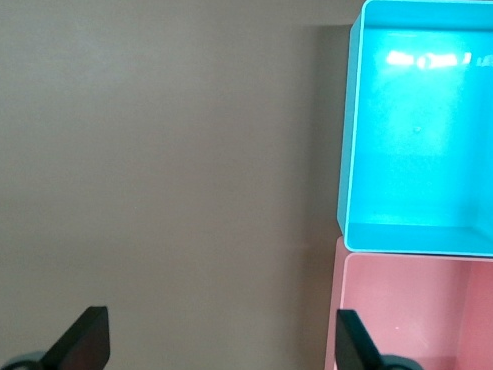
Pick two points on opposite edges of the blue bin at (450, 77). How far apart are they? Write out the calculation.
True span ≈ 32.3 cm
Edges: (440, 253), (458, 0)
Span in pixels = √((458 - 440)² + (253 - 0)²) = 254 px
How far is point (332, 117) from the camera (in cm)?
58.6
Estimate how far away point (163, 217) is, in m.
0.615
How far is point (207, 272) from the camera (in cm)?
62.9
